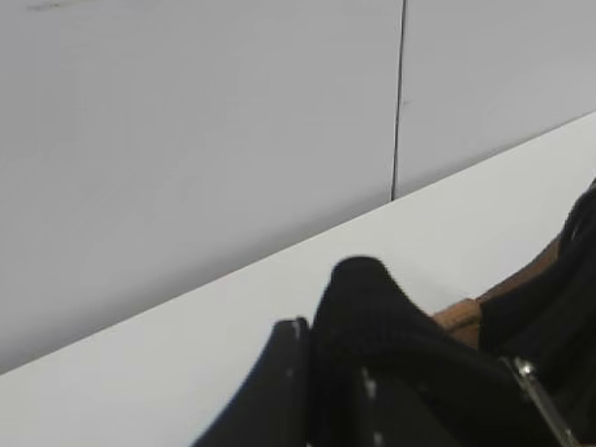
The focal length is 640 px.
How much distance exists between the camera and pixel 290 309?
441mm

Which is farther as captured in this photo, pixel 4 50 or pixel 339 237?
pixel 339 237

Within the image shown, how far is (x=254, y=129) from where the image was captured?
459 mm

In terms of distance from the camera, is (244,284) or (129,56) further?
(244,284)

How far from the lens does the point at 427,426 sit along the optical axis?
83 mm

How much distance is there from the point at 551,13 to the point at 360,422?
1.978ft

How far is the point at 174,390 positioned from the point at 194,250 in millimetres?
118

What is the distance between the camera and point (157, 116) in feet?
1.346

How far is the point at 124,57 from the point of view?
0.380 metres

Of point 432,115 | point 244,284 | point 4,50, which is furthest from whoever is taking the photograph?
point 432,115

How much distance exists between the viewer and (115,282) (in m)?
0.447

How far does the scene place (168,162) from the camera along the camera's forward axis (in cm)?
43.0

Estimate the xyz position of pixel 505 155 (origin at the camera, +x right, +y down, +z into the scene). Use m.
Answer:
(0.200, -0.065, 0.614)

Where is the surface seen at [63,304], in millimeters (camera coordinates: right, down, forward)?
(-154, 53, 430)

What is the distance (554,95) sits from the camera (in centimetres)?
66.0

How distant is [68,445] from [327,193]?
10.66 inches

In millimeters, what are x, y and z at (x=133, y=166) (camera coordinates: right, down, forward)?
(-106, -37, 416)

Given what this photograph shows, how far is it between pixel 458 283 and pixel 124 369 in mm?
234

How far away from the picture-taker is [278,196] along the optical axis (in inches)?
19.75

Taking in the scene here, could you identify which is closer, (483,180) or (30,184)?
(30,184)

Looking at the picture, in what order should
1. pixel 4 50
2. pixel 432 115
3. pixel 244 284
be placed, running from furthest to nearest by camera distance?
pixel 432 115 → pixel 244 284 → pixel 4 50

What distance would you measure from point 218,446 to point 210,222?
1.307 feet

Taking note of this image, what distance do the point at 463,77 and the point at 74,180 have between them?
1.136 ft
